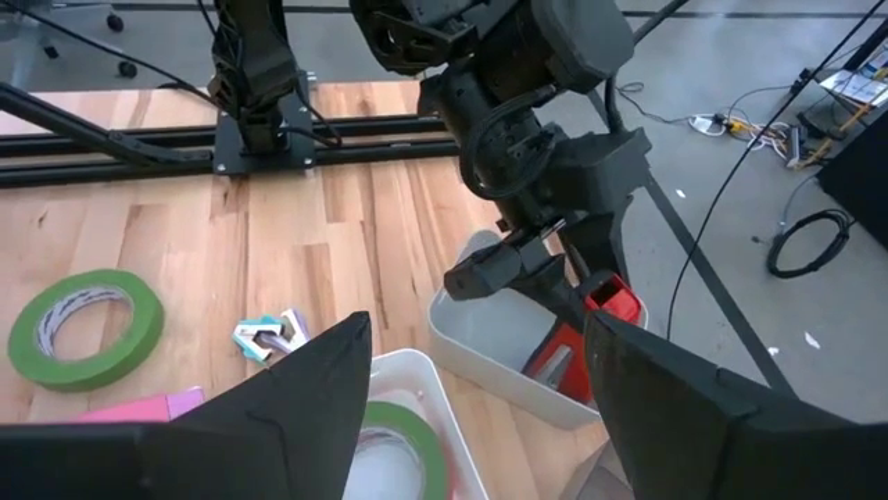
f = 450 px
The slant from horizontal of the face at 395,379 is 80°.
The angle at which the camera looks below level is 54°.
